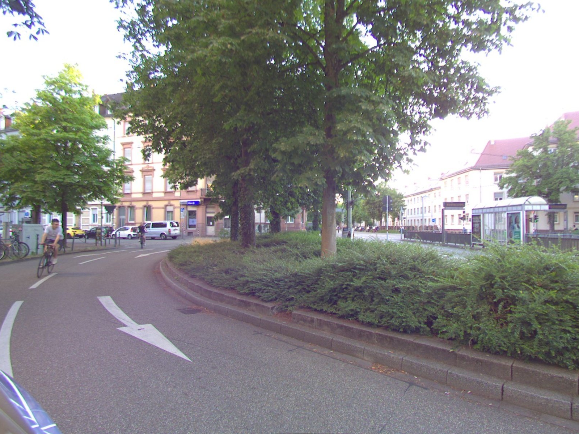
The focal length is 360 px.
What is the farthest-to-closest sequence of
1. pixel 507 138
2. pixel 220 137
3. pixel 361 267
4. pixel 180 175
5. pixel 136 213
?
1. pixel 507 138
2. pixel 136 213
3. pixel 180 175
4. pixel 220 137
5. pixel 361 267

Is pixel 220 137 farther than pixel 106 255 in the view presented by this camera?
No

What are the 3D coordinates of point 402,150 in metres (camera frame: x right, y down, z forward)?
(2.53, -1.43, 7.93)

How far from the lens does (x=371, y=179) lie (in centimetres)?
814

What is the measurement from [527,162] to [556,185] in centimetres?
435

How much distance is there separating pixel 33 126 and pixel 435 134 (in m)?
22.4

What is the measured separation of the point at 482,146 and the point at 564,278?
63598 millimetres

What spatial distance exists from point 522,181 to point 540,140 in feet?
24.2

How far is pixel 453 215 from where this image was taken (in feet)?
200

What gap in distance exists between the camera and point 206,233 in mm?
43115

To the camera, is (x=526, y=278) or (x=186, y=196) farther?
(x=186, y=196)

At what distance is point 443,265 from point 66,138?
2247cm

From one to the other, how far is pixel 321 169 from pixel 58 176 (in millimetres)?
18964

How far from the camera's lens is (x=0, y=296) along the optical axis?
26.4 ft

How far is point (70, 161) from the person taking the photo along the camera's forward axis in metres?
25.3

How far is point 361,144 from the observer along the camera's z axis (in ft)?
22.0

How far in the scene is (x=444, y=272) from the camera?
4746 mm

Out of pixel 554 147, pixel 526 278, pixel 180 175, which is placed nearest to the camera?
pixel 526 278

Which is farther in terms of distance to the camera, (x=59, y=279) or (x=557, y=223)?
(x=557, y=223)

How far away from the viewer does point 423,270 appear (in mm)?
4971

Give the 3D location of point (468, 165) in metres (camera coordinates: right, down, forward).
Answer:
(29.12, -8.07, 57.38)

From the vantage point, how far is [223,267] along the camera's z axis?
8.89 meters

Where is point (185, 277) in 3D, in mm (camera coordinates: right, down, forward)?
(-2643, 1514, 9342)
